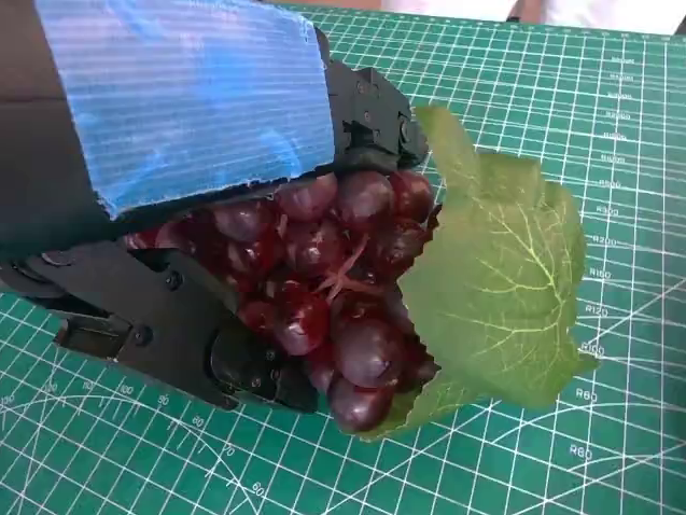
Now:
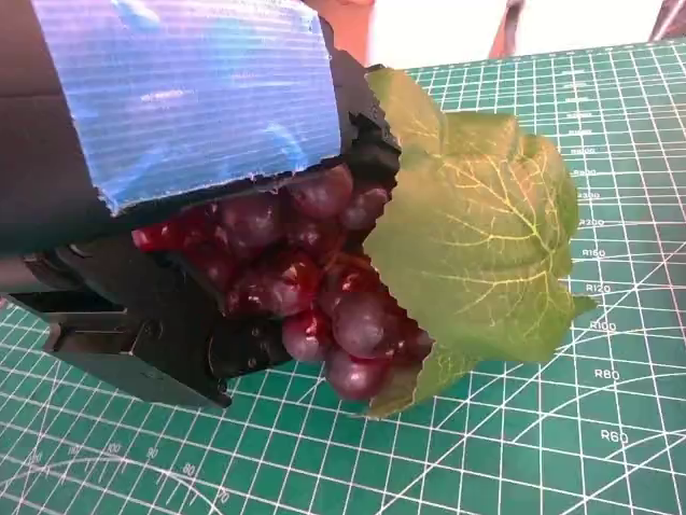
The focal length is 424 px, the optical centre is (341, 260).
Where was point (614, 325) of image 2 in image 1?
[603, 350]
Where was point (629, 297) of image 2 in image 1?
[622, 325]
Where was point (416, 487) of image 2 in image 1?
[401, 469]
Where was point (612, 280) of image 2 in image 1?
[611, 305]
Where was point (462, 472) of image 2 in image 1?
[444, 461]
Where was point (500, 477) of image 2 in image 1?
[476, 471]
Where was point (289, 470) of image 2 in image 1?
[290, 436]
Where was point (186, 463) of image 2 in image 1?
[195, 415]
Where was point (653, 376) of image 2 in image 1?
[626, 403]
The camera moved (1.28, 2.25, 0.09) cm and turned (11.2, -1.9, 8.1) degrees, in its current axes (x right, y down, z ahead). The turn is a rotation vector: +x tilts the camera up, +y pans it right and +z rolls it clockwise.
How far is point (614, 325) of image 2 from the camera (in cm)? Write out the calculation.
Match in image 1: (603, 350)
Lens distortion: small
With the camera's turn undone = (603, 350) rotated by (-11.2, 1.9, -8.1) degrees = (655, 401)
Parallax in y = 401 - 325 = 76 px
Pixels from centre = 401 - 260 = 141 px
Depth = (focal length * move down - pixels from centre * move ahead) / parallax = (424 * 2.25 - 141 * 0.09) / 76 = (954 - 12.69) / 76 = 941.31 / 76 = 12.4 cm
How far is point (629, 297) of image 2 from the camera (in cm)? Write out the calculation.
Match in image 1: (622, 325)
Lens distortion: small
With the camera's turn undone = (622, 325) rotated by (-11.2, 1.9, -8.1) degrees = (668, 371)
Parallax in y = 371 - 297 = 74 px
Pixels from centre = 371 - 260 = 111 px
Depth = (focal length * move down - pixels from centre * move ahead) / parallax = (424 * 2.25 - 111 * 0.09) / 74 = (954 - 9.99) / 74 = 944.01 / 74 = 12.8 cm
